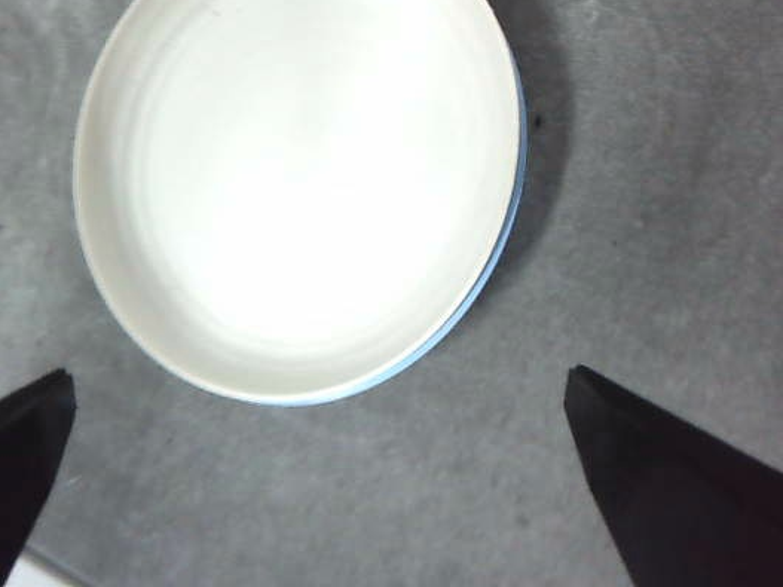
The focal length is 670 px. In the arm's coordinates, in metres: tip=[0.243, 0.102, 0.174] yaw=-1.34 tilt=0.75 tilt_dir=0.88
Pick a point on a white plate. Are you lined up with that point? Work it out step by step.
White plate: pixel (299, 159)
Where the gripper would land if it went straight down: (518, 380)
Gap right in the picture ≈ -0.089 m
Gap up in the picture ≈ 0.096 m
Picture right, in the arm's axes = (cos(yaw), sin(yaw)) = (cos(-1.34), sin(-1.34)) = (0.229, -0.973)
Picture up, in the arm's axes = (-sin(yaw), cos(yaw)) = (0.973, 0.229)
Move = gap right × picture right + gap up × picture up = -0.089 × (0.229, -0.973) + 0.096 × (0.973, 0.229) = (0.073, 0.109) m
Target = tip + move = (0.243, 0.102) + (0.073, 0.109) = (0.316, 0.211) m
Distance to move = √(0.073² + 0.109²) = 0.131 m
Lined up (within 0.02 m)? 0.131 ≥ 0.02, so no
